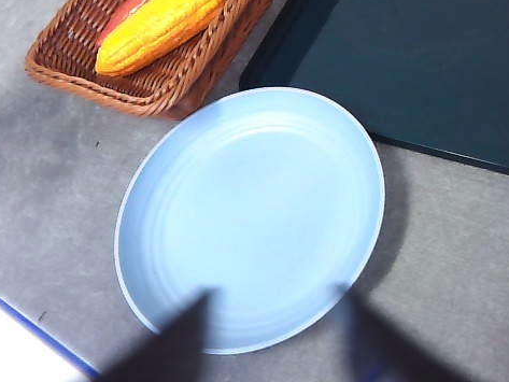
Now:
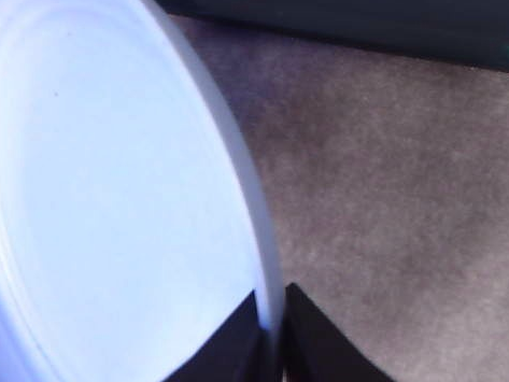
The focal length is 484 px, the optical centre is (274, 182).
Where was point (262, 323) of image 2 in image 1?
on the gripper
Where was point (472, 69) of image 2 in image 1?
[506, 176]
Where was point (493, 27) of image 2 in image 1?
out of view
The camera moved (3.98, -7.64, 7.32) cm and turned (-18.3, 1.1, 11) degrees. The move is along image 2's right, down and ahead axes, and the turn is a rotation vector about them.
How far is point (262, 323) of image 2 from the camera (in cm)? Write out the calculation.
Same point in image 1: it moves with the camera, so can't triangulate
Depth ≈ 9.7 cm
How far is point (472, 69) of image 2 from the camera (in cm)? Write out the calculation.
Same point in image 1: (506, 176)
Lens distortion: small
Without the rotation = (506, 176) rotated by (18.3, -1.1, -11) degrees = (490, -31)
Parallax in y = -31 − 69 = -100 px
Pixels from centre = -31 − 182 = -213 px
Depth = (focal length × move down − pixels from centre × move ahead) / parallax = (484 × (-7.64) − (-213) × 7.32) / (-100) = (-3697.76 − (-1559.16)) / (-100) = -2138.6 / (-100) = 21.4 cm
